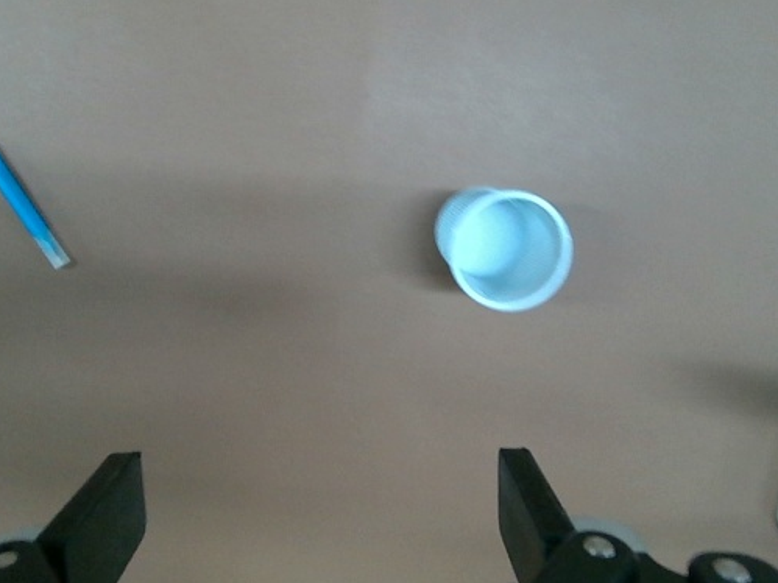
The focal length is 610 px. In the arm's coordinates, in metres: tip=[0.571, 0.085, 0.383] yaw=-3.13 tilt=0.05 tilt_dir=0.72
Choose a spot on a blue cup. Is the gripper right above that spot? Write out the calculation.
Blue cup: pixel (504, 240)
Where the gripper would land: (360, 246)
Offset right in the image ≈ 0.127 m
Offset up in the image ≈ 0.006 m
Image right, in the arm's axes = (cos(yaw), sin(yaw)) = (cos(-3.13), sin(-3.13)) = (-1.000, -0.012)
Image up, in the arm's axes = (-sin(yaw), cos(yaw)) = (0.012, -1.000)
Move = offset right × image right + offset up × image up = 0.127 × (-1.000, -0.012) + 0.006 × (0.012, -1.000) = (-0.127, -0.008) m
Goal = tip + move = (0.571, 0.085) + (-0.127, -0.008) = (0.444, 0.077) m
Length of the move = √((-0.127)² + (-0.008)²) = 0.127 m
Lined up (within 0.02 m)? 0.127 ≥ 0.02, so no
